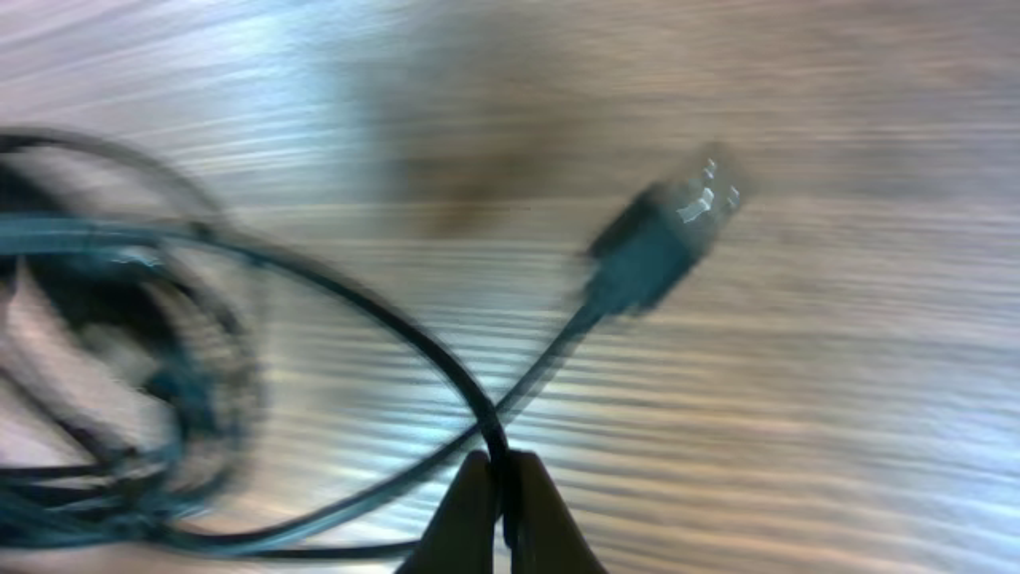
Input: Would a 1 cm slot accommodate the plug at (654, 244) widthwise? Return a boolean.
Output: false
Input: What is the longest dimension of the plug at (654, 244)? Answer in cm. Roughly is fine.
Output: Estimated 6 cm.
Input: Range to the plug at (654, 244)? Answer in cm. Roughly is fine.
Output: It's roughly 15 cm from the lens.
